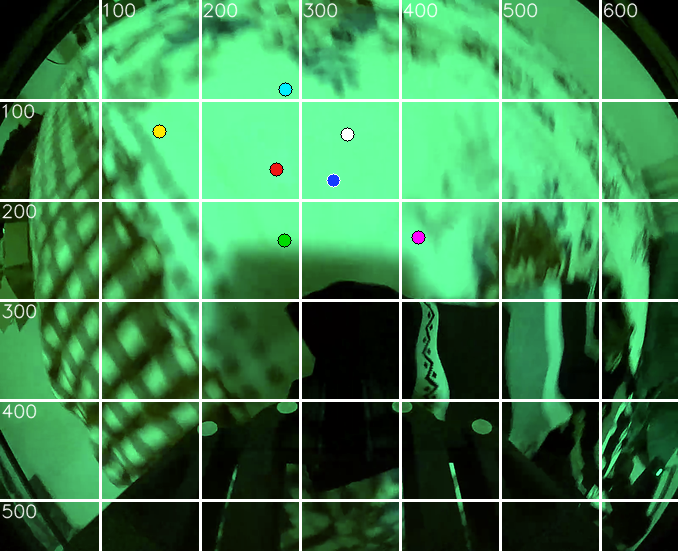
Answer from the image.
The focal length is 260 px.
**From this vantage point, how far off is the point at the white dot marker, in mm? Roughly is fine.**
Its depth is about 133 mm.

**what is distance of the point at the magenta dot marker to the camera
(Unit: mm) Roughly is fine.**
137 mm, roughly.

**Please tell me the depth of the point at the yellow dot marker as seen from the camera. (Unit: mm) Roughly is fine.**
The depth is 104 mm.

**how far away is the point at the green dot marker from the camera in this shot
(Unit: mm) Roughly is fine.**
I'd say 120 mm.

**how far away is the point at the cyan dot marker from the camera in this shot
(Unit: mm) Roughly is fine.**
The camera is 126 mm from the point at the cyan dot marker.

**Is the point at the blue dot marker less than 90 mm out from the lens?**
nope

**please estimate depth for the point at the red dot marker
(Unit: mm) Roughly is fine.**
About 120 mm.

